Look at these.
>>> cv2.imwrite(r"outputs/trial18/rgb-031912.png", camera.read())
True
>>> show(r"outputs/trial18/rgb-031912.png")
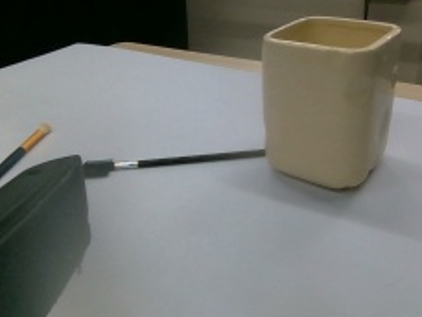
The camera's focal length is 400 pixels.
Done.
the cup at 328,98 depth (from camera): 26 cm
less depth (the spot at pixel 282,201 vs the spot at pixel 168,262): The spot at pixel 168,262
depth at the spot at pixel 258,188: 31 cm
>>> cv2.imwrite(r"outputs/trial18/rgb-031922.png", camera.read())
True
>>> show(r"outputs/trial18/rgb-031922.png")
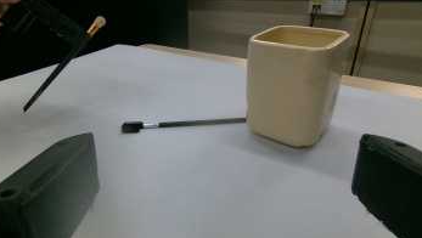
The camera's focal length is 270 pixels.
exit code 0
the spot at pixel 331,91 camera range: 27 cm
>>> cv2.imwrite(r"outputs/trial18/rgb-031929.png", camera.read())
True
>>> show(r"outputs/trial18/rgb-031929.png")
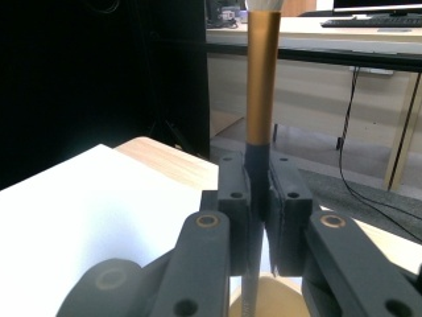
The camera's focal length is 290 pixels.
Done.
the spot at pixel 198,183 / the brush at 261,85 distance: 46 cm
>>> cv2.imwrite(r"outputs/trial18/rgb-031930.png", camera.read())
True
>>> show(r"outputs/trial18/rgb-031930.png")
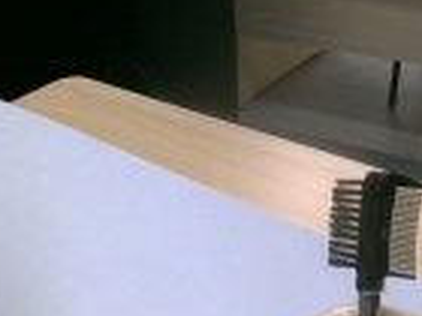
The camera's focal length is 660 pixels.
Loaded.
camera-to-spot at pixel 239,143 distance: 52 cm
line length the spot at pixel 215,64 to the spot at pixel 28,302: 112 cm
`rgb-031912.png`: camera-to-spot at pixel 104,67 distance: 61 cm
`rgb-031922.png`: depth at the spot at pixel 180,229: 21 cm
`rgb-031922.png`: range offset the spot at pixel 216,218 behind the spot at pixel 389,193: 14 cm
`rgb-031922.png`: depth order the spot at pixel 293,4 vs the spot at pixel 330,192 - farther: The spot at pixel 293,4
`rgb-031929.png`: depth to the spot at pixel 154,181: 51 cm
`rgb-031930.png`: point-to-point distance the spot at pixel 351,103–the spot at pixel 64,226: 161 cm
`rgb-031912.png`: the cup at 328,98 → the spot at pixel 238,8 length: 156 cm
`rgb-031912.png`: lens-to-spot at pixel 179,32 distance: 151 cm
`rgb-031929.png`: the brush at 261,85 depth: 7 cm
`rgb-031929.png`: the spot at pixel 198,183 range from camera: 52 cm
